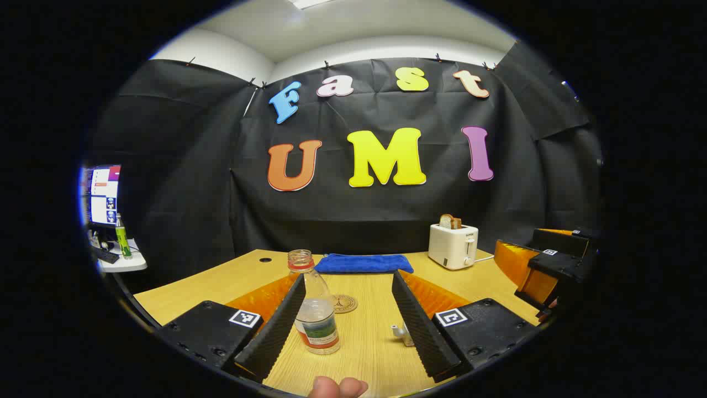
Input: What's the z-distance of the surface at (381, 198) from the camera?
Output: 28.2 inches
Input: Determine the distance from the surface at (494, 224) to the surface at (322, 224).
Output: 30.3 inches
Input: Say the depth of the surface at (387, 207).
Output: 27.9 inches
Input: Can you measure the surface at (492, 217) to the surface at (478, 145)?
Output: 14.9 inches
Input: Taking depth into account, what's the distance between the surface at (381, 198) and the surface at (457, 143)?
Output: 18.3 inches
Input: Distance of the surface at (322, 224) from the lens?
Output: 28.9 inches
